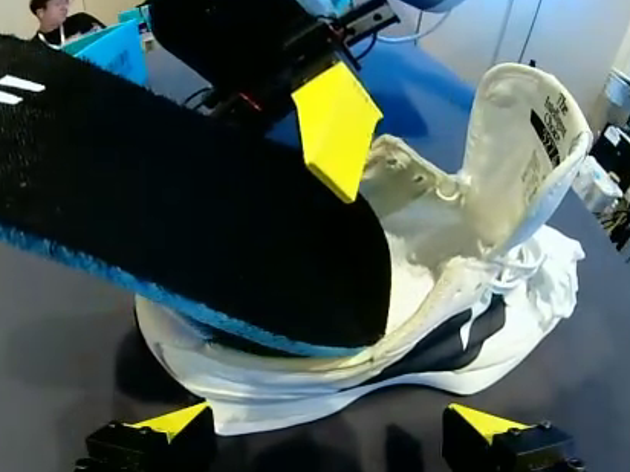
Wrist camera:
Which is nearer to the camera, would you say: point (603, 206) or the tongue @ (534, 141)? The tongue @ (534, 141), I think.
Which one is less deep in the scene, point (220, 426) or point (346, 95)? Point (346, 95) is closest.
I want to know how far point (346, 136) is from the camera. I'd say 9.7 cm.
